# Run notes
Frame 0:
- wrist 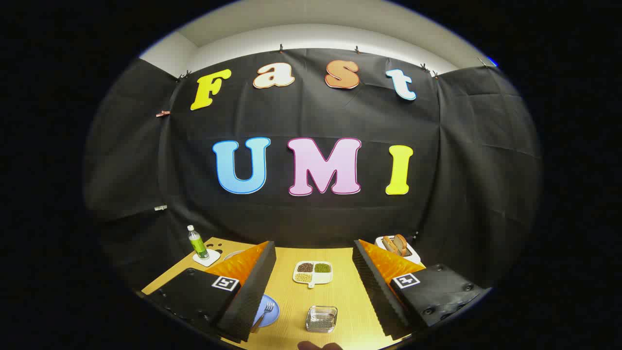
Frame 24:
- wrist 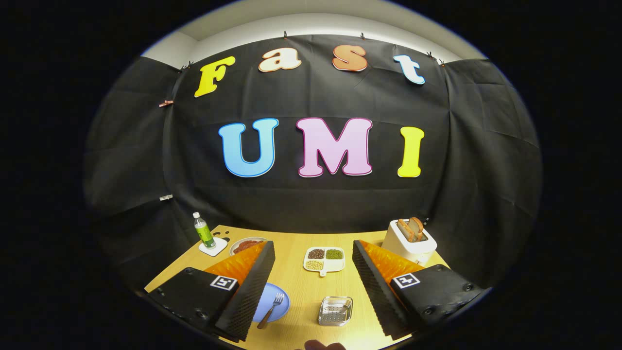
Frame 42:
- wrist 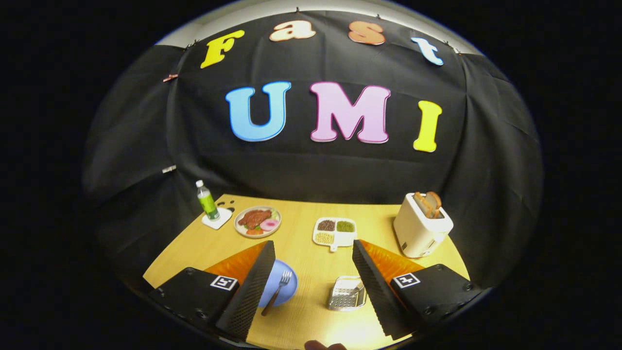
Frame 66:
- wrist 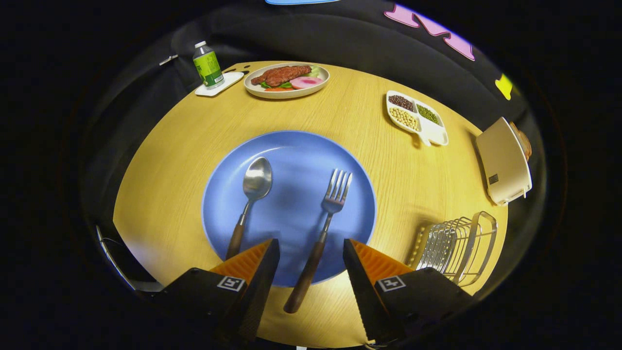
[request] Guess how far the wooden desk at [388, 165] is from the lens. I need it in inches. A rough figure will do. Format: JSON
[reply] {"answer_in": 9}
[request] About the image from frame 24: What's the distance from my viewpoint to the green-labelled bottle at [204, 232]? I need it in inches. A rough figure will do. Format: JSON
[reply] {"answer_in": 23}
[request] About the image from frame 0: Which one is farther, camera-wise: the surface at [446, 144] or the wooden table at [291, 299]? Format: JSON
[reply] {"answer": "surface at [446, 144]"}
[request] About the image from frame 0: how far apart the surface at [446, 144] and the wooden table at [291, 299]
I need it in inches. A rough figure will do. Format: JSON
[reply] {"answer_in": 48}
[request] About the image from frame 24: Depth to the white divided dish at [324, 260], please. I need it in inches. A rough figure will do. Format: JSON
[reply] {"answer_in": 22}
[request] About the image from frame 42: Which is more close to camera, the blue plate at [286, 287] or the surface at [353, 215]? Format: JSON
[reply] {"answer": "blue plate at [286, 287]"}
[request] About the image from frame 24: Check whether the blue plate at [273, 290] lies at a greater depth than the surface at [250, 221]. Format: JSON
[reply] {"answer": false}
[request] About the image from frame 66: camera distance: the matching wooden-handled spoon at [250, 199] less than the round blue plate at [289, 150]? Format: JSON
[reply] {"answer": true}
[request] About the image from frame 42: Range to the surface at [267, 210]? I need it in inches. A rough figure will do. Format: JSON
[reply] {"answer_in": 27}
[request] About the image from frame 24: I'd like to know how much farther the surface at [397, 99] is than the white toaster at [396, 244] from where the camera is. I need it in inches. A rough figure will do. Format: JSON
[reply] {"answer_in": 9}
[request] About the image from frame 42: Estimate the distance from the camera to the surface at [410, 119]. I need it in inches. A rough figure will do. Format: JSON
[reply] {"answer_in": 24}
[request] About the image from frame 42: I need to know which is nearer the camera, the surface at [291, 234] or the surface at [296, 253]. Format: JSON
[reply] {"answer": "surface at [296, 253]"}
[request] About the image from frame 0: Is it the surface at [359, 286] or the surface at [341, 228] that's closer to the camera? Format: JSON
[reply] {"answer": "surface at [359, 286]"}
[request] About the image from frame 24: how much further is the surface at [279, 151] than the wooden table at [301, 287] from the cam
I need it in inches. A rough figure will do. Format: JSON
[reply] {"answer_in": 13}
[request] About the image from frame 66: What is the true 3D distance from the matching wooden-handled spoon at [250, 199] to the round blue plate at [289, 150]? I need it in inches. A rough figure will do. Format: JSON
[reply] {"answer_in": 4}
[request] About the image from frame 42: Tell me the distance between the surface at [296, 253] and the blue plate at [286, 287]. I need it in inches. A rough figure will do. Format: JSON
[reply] {"answer_in": 6}
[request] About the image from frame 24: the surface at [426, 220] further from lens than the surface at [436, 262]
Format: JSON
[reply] {"answer": true}
